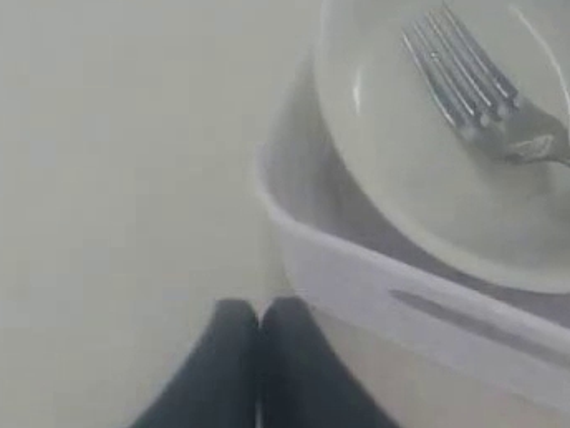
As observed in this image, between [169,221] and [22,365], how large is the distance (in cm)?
7.3

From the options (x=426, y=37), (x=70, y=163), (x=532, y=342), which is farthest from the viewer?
(x=70, y=163)

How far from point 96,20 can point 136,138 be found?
6.1 centimetres

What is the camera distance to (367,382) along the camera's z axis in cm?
28.9

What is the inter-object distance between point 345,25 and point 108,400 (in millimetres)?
151

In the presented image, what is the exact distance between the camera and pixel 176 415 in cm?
8.4

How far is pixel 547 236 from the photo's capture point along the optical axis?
247 millimetres

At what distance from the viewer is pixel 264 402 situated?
98 millimetres

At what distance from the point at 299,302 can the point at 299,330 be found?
0.194 meters

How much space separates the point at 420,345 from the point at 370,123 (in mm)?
77

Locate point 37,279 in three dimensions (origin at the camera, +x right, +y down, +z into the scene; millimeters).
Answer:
(-92, 24, 303)

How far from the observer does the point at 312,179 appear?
0.267 metres

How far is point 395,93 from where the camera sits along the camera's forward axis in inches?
10.71

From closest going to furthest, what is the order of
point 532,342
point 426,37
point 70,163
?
1. point 532,342
2. point 426,37
3. point 70,163

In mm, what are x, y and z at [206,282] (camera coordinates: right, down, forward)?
(-29, 25, 303)

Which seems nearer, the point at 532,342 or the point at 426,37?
the point at 532,342

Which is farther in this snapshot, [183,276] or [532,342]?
[183,276]

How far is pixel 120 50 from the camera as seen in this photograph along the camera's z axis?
341mm

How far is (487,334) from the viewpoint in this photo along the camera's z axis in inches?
9.32

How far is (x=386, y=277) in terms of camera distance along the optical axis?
0.725 ft

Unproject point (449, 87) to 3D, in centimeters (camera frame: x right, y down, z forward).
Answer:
(5.6, -4.3, 27.6)

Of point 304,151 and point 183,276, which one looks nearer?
point 304,151
